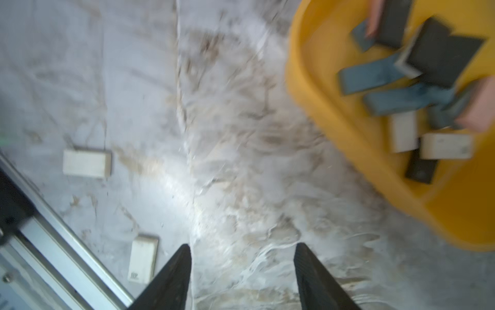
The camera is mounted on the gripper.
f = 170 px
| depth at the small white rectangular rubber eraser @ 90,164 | 185 mm |
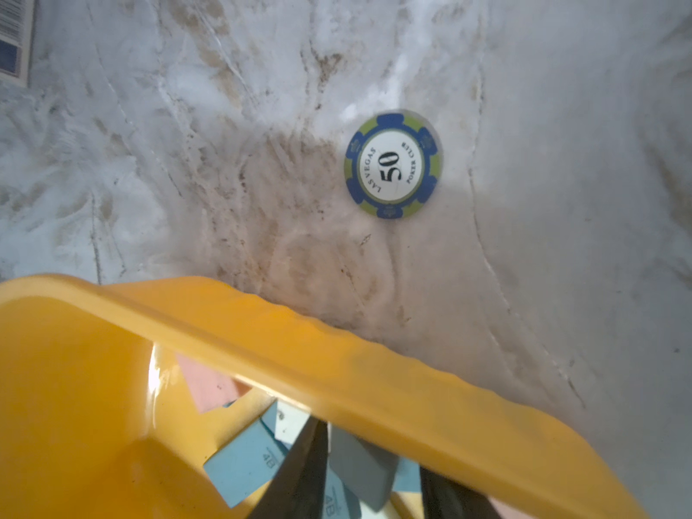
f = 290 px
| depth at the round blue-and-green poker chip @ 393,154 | 120 mm |
